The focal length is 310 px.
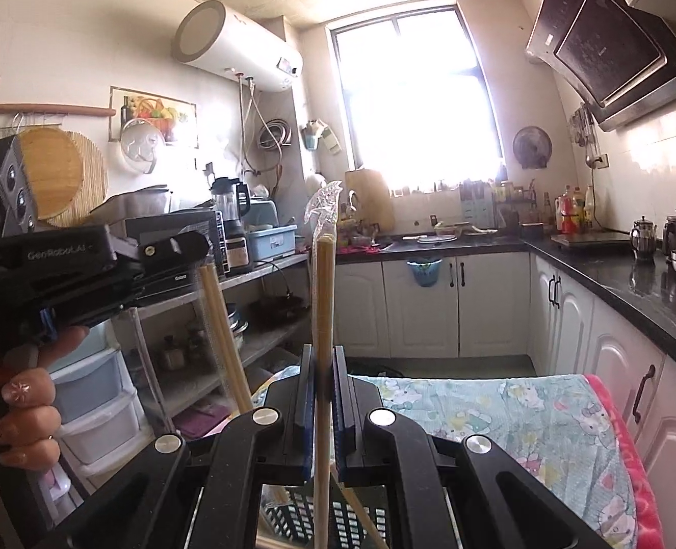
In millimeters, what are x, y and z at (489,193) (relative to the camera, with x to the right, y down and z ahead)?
(1026, -544, 1897)

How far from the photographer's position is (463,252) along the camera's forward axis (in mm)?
1538

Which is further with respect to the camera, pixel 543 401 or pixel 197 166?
pixel 197 166

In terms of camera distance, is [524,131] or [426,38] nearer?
[524,131]

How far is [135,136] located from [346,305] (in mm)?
1462

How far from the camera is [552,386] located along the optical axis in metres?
0.507

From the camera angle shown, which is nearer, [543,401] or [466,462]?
[466,462]

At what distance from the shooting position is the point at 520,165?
1.770 m

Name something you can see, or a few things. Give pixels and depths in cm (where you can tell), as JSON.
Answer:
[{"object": "black counter", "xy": [656, 295]}, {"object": "dark slotted basket", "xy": [340, 525], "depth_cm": 25.6}]

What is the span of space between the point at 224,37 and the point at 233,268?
3.947 ft

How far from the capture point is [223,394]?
1.191m

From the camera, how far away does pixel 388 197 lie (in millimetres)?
2150

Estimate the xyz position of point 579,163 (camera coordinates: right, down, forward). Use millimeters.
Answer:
(1598, -727, 1507)

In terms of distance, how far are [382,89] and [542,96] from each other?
1236 mm

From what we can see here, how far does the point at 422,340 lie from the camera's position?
1.721 metres

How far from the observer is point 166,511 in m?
0.043

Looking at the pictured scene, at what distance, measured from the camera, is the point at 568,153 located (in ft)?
5.194

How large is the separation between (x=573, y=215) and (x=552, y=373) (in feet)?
3.005
